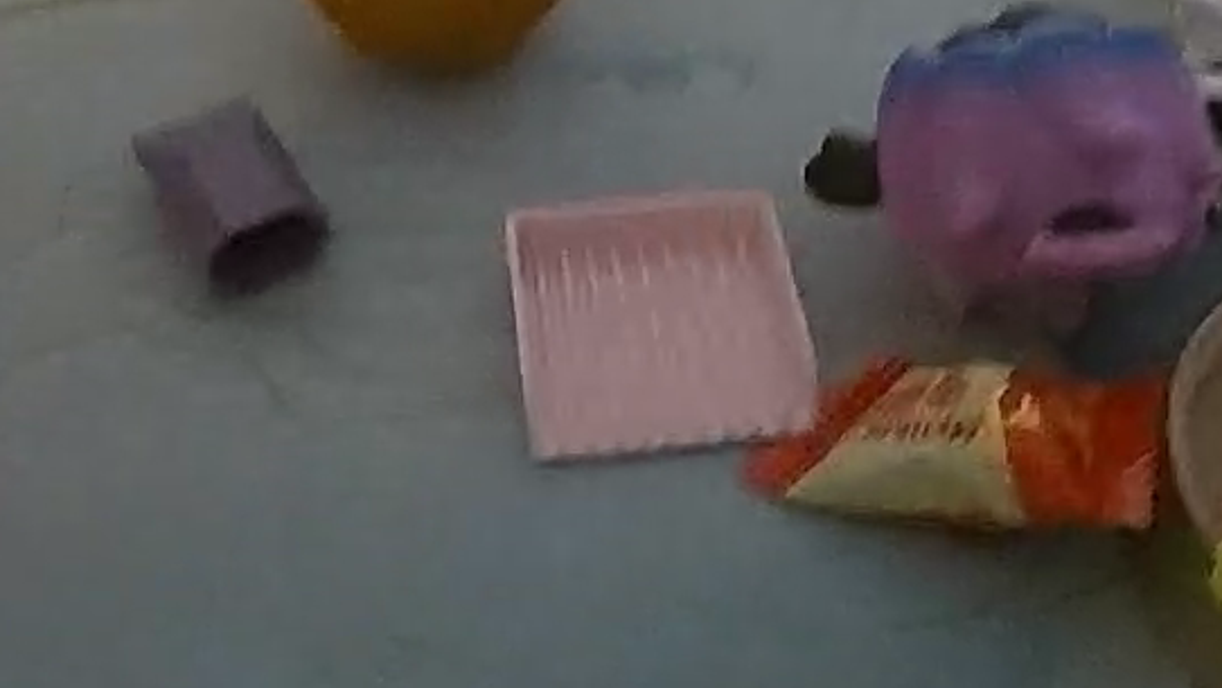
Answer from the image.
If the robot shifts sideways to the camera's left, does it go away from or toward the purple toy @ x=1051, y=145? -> away from
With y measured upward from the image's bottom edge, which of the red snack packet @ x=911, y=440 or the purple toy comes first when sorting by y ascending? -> the red snack packet
